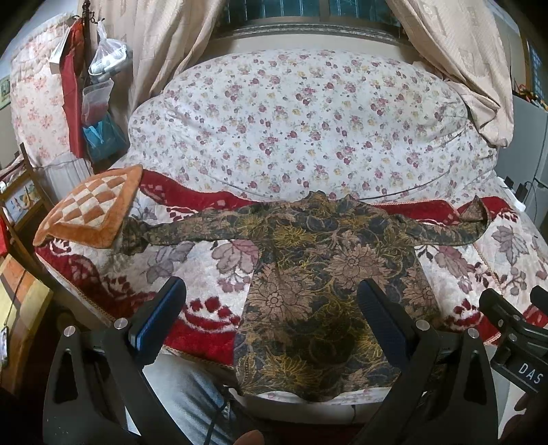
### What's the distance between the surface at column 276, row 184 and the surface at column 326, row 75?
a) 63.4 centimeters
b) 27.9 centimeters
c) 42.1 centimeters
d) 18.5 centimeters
c)

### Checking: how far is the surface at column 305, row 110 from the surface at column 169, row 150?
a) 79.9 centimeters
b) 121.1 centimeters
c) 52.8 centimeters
c)

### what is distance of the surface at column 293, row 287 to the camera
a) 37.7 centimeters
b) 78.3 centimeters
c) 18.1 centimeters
a)

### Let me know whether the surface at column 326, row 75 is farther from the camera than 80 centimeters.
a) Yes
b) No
b)

